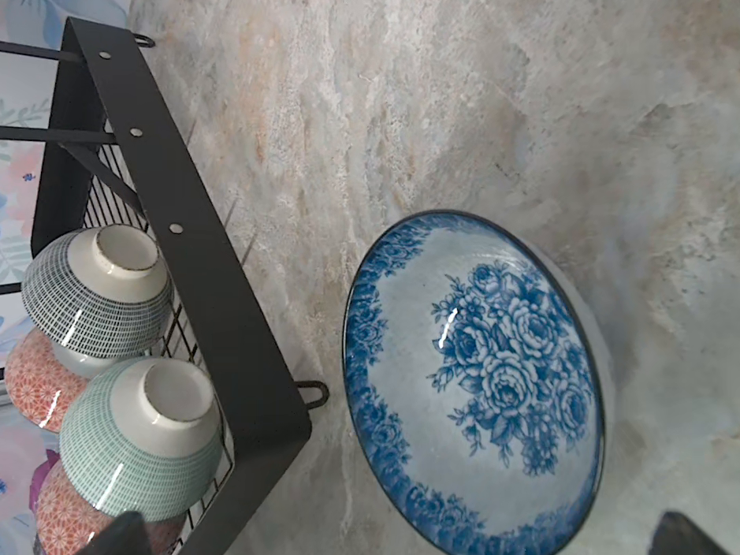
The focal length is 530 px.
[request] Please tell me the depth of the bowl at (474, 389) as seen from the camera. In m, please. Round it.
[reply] 0.24 meters.
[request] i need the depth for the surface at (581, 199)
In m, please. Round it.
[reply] 0.21 meters.
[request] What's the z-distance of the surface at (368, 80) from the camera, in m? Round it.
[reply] 0.29 meters.
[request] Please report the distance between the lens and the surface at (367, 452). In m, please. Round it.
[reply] 0.23 meters.
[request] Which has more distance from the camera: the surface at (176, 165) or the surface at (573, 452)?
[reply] The surface at (176, 165).
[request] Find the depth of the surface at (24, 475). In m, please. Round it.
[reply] 0.93 meters.
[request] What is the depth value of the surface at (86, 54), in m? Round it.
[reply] 0.45 meters.
